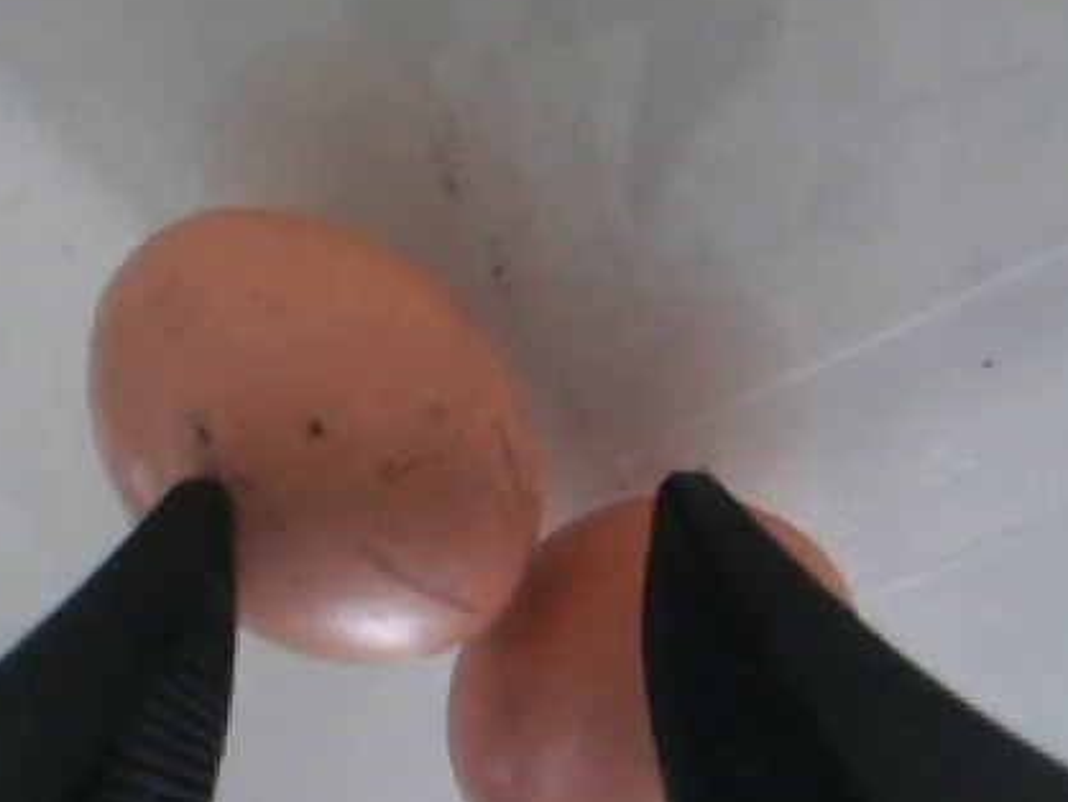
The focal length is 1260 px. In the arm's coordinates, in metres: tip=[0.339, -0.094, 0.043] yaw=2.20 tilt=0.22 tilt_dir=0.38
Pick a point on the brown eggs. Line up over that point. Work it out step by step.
Brown eggs: at (310, 427)
Where the gripper would land: (440, 567)
Offset right in the image ≈ -0.011 m
Offset up in the image ≈ 0.013 m
Image right, in the arm's axes = (cos(yaw), sin(yaw)) = (cos(2.20), sin(2.20)) = (-0.589, 0.808)
Image up, in the arm's axes = (-sin(yaw), cos(yaw)) = (-0.808, -0.589)
Move = offset right × image right + offset up × image up = -0.011 × (-0.589, 0.808) + 0.013 × (-0.808, -0.589) = (-0.004, -0.017) m
Target = tip + move = (0.339, -0.094) + (-0.004, -0.017) = (0.335, -0.111) m
Length of the move = √((-0.004)² + (-0.017)²) = 0.017 m
Lined up to begin with (within 0.02 m)? 0.017 < 0.02, so yes
